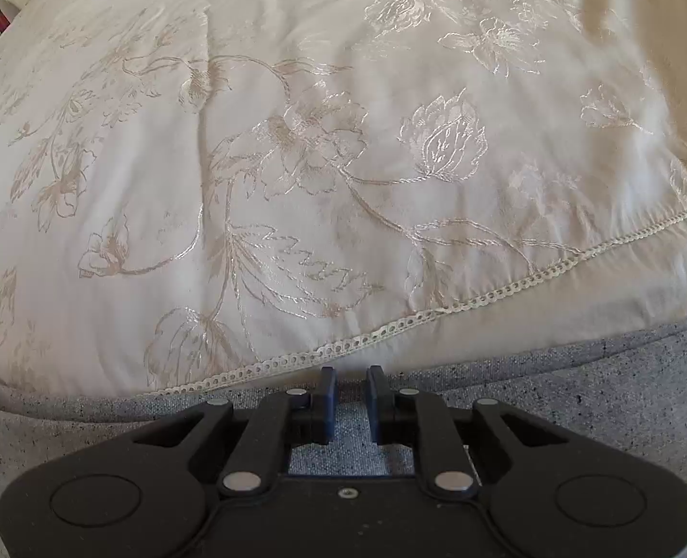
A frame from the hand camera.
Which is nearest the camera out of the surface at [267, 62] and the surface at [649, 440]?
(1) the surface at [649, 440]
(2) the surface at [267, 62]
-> (1) the surface at [649, 440]
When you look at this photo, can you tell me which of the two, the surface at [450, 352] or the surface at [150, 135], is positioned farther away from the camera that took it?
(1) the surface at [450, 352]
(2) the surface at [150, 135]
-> (2) the surface at [150, 135]
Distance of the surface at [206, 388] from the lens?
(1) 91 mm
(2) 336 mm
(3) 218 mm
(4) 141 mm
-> (4) 141 mm
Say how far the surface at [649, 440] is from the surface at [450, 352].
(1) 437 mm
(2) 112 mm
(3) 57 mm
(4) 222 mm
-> (2) 112 mm
